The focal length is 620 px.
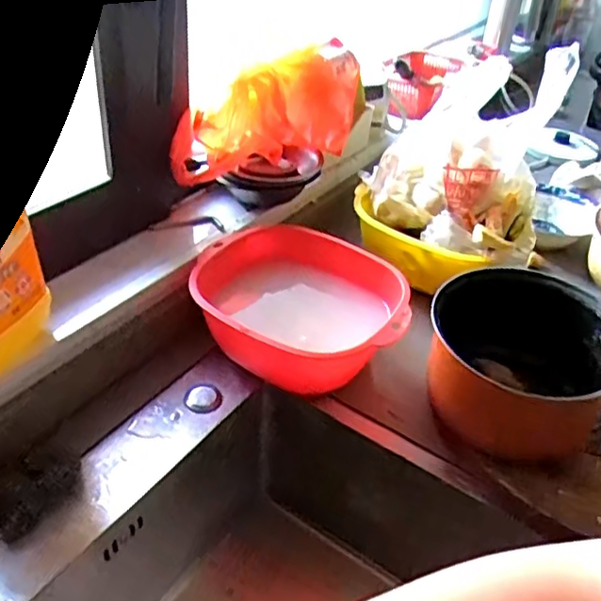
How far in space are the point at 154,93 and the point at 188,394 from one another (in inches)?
12.15

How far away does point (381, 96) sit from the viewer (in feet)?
3.115

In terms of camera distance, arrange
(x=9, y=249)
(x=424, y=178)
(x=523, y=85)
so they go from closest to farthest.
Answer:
(x=9, y=249)
(x=424, y=178)
(x=523, y=85)

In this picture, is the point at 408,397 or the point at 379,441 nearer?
the point at 379,441

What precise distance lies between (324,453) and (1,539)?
1.074 ft

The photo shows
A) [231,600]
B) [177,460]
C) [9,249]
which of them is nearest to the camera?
[9,249]

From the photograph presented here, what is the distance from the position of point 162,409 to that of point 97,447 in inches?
2.89

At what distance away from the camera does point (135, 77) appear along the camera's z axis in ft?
2.003

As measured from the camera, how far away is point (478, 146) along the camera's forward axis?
2.517 feet

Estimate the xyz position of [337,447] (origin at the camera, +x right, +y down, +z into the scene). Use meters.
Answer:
(0.040, 0.160, 0.673)

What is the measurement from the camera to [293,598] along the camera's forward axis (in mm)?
681

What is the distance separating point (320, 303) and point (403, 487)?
228 millimetres

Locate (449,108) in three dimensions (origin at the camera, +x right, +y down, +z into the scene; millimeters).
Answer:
(172, -221, 714)

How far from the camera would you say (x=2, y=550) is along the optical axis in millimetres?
508

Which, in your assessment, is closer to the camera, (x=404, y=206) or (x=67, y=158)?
(x=67, y=158)

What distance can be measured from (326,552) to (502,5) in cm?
102.2

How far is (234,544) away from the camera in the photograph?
687 mm

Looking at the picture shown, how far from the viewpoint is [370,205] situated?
2.662ft

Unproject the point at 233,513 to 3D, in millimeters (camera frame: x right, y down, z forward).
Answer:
(-75, 236, 686)

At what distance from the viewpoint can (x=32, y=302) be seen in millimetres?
550

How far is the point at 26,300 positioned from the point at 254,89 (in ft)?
1.302

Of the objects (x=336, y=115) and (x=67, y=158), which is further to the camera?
(x=336, y=115)

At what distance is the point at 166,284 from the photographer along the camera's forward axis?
666 mm
